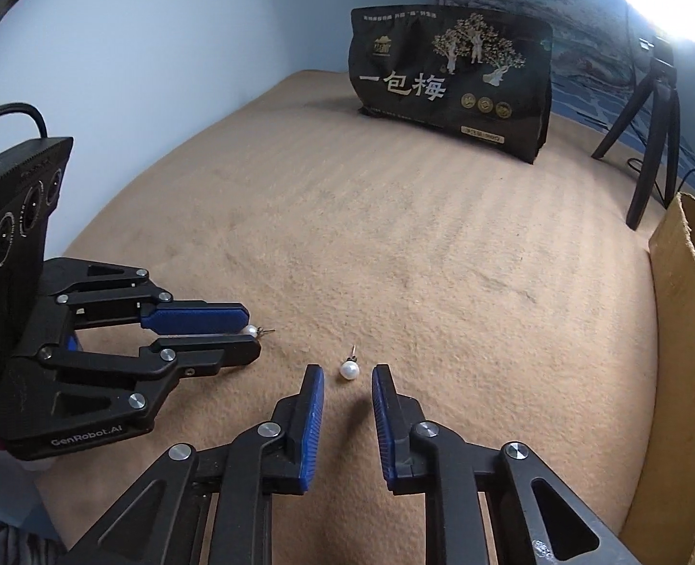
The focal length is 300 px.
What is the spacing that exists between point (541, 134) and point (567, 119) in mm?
202

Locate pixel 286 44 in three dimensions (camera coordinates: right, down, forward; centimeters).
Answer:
(-12.3, -48.8, 45.1)

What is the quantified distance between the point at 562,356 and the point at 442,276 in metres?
0.084

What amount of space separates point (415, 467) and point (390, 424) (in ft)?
0.056

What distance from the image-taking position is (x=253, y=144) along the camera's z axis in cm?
32.7

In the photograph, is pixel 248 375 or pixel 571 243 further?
pixel 571 243

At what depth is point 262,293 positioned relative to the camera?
179 millimetres

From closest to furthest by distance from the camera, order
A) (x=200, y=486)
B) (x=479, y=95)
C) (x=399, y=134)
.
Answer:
1. (x=200, y=486)
2. (x=479, y=95)
3. (x=399, y=134)

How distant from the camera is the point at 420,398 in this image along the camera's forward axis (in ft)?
0.411

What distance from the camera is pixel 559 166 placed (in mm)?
229

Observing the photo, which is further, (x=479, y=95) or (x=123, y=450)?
(x=479, y=95)

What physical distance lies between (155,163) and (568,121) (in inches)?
25.38

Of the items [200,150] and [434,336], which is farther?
[200,150]

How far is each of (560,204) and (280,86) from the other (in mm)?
525

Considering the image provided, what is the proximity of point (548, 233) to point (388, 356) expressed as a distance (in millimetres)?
148

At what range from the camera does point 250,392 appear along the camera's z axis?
0.140 metres

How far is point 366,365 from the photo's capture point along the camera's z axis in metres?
0.140

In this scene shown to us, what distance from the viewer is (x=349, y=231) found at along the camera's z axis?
0.201 metres

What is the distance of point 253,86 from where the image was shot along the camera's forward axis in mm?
457

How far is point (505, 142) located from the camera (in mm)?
239

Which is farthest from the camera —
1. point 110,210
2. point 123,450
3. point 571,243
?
point 110,210

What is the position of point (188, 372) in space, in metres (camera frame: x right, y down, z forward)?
(-0.071, 0.039, 0.114)

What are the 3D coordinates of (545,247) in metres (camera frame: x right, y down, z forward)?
(0.134, -0.025, 0.168)
